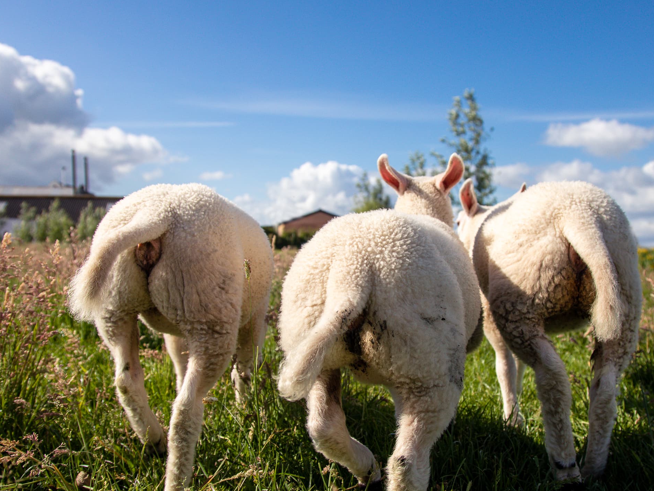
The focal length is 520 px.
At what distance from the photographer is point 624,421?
308 centimetres

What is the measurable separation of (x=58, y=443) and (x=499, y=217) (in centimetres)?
278

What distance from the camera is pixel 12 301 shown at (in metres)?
3.37

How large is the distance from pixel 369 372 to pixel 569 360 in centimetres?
292

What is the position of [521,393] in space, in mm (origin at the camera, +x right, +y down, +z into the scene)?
(1447, 1096, 3675)

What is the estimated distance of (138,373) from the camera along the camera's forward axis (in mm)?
2893

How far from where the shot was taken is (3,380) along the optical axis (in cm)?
312

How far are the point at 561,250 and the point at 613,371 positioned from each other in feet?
2.30

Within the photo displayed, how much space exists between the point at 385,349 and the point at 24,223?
40.9 m

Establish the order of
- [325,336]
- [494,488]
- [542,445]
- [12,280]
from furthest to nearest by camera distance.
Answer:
[12,280], [542,445], [494,488], [325,336]

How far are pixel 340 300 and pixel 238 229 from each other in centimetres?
116

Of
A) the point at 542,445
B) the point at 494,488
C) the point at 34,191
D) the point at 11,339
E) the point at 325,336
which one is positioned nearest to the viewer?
the point at 325,336

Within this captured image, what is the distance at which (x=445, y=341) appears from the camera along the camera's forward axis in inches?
81.8

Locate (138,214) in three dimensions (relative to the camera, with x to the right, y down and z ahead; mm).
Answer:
(-908, -146, 2649)

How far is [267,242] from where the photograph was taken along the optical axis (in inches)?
131

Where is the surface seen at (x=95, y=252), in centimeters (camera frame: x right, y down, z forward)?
(-101, 4, 241)

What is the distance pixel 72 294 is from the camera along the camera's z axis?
99.3 inches

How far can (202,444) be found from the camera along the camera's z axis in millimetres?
2891

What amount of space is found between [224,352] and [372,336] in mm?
945

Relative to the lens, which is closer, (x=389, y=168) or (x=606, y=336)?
(x=606, y=336)

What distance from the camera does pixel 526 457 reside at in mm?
2671

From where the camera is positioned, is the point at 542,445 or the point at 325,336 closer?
the point at 325,336

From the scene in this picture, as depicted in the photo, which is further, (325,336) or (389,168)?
(389,168)
